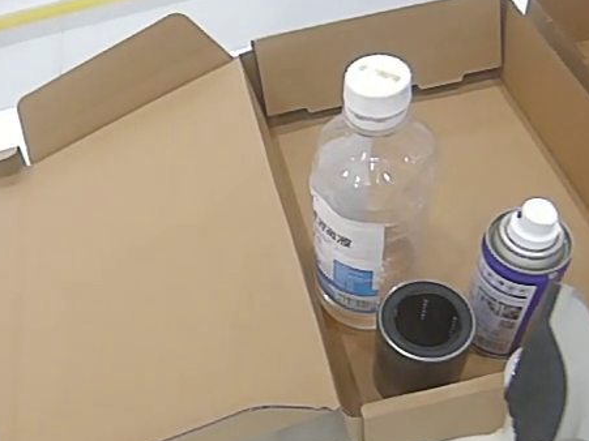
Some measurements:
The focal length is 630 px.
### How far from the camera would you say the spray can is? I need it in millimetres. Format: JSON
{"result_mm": 308}

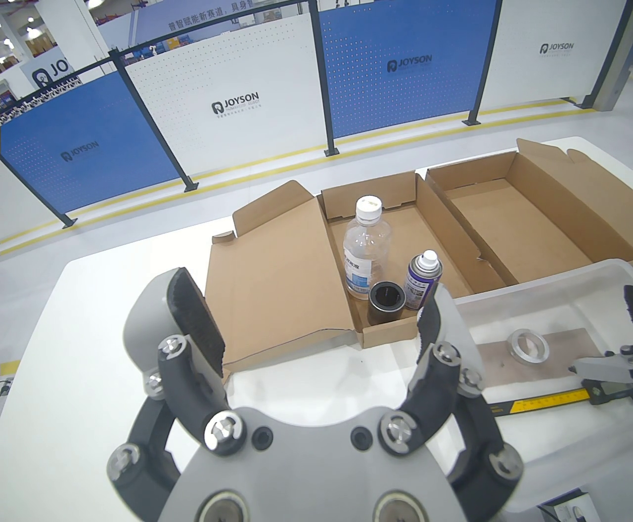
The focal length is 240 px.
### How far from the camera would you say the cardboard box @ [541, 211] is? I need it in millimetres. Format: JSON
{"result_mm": 457}

